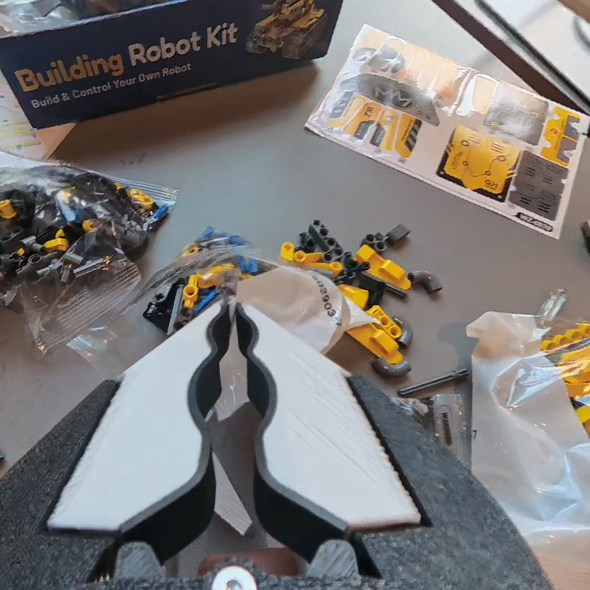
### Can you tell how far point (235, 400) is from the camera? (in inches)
about 6 in

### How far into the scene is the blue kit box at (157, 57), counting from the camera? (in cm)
about 26 cm

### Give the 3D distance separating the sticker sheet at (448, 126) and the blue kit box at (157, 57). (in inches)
about 8 in

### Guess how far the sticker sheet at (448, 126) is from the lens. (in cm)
about 33 cm

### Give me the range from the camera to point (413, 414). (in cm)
about 21 cm

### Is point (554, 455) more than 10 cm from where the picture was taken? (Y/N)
Y

